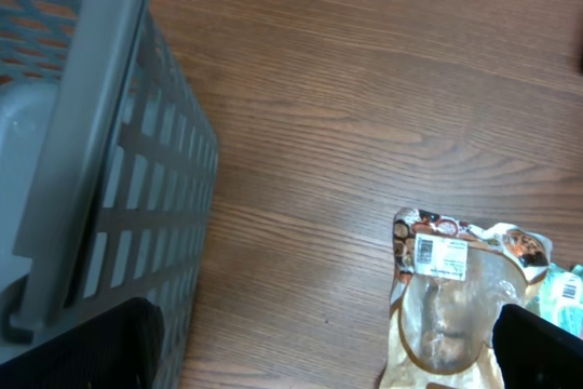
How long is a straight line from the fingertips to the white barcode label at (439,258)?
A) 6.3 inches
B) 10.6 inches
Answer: B)
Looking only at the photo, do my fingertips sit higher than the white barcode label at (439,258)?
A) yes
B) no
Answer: B)
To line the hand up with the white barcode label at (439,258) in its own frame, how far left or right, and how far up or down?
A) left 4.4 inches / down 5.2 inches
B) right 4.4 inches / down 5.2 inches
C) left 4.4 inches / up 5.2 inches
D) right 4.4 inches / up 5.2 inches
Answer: B)
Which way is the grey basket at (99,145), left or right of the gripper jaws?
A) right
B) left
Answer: B)
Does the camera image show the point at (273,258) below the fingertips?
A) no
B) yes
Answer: A)
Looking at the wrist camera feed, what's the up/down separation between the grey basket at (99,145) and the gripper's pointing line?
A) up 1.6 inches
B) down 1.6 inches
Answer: A)
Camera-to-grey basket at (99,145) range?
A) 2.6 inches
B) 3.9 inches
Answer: B)
